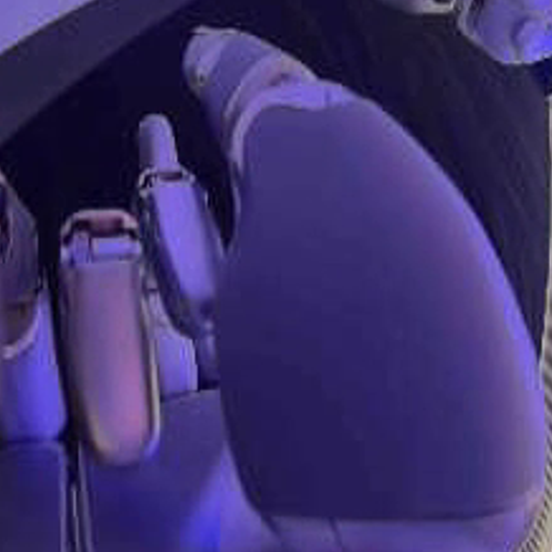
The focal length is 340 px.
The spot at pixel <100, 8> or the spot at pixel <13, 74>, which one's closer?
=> The spot at pixel <13, 74>.
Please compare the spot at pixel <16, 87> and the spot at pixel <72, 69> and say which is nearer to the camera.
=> The spot at pixel <16, 87>.
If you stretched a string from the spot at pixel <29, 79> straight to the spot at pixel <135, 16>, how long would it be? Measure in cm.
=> About 11.7 cm.
